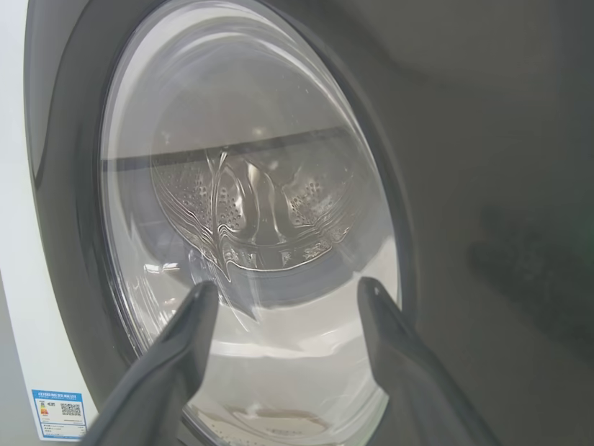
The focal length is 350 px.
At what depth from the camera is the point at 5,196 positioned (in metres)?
0.35

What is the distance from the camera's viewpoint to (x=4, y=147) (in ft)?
1.08

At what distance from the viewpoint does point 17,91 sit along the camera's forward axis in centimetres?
30.9

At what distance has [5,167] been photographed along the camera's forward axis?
1.104ft

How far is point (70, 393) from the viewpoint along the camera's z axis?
1.544 ft

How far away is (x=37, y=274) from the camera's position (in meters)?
0.39

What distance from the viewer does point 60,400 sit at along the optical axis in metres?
0.47

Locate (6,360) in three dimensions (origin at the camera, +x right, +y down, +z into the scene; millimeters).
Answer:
(-548, 260, 644)

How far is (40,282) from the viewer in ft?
1.28

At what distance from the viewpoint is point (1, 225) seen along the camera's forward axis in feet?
1.18
